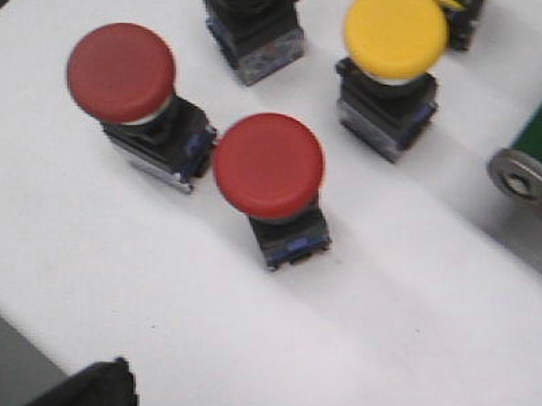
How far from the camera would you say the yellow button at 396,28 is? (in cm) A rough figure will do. Looks like 24 centimetres.
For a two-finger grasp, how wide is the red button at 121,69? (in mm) The red button at 121,69: about 36 millimetres.
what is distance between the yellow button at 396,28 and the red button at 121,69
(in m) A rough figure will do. The distance is about 0.10 metres.
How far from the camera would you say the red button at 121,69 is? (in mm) The depth is 232 millimetres.
